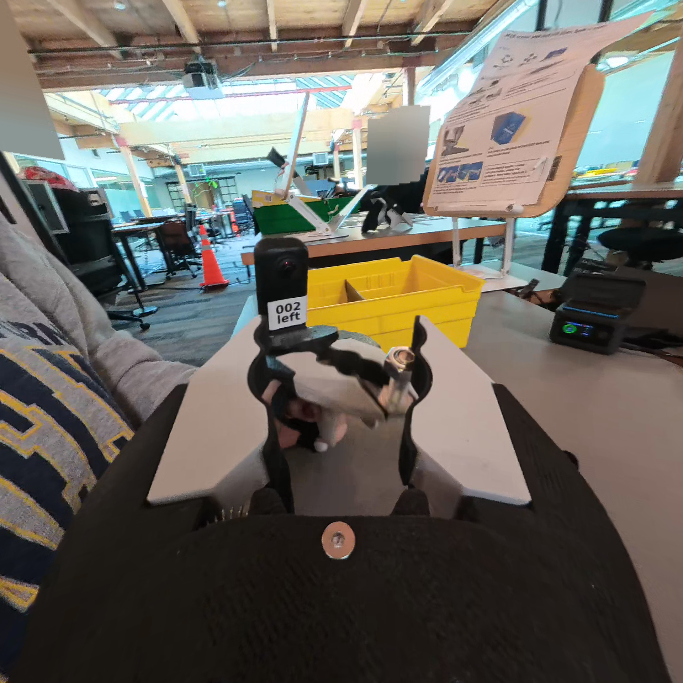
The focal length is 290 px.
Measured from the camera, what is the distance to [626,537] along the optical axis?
0.191 meters

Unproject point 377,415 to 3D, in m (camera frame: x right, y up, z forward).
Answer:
(0.018, -0.037, 0.144)

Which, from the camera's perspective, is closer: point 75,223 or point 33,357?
point 33,357

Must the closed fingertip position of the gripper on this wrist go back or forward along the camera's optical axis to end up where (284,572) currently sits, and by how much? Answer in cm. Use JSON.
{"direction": "back", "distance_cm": 10.7}

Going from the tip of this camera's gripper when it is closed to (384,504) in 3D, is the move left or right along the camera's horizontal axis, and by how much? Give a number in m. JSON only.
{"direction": "right", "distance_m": 0.034}

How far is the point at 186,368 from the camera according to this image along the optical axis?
0.315 meters

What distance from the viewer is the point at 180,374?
29.7 cm

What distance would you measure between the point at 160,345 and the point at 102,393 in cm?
228.4

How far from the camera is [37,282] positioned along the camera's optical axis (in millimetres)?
249

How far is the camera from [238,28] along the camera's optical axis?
440.1 cm

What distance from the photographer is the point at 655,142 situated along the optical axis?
202.0 centimetres

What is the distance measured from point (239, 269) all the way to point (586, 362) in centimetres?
465.6

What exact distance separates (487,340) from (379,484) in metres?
0.306

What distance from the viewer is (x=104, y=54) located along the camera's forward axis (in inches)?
166.35

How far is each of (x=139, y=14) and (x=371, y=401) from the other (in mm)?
6356

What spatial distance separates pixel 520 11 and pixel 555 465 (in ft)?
18.668

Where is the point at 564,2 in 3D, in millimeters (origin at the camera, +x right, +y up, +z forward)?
(2490, 3779, 3196)

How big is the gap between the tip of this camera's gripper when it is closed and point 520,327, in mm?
431

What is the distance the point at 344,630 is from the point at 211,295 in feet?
11.963

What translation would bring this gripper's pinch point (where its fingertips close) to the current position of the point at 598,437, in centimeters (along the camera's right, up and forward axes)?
(23.7, -10.2, 11.0)

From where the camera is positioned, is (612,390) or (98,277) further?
(98,277)

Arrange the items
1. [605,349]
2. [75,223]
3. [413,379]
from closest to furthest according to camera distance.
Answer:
1. [413,379]
2. [605,349]
3. [75,223]

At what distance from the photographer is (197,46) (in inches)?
162.07

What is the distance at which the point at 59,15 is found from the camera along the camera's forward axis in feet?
11.760

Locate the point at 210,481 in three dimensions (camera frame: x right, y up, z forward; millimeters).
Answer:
(-29, -31, 63)

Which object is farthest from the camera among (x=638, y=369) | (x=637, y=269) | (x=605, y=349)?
(x=637, y=269)

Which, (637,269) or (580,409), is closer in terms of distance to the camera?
(580,409)
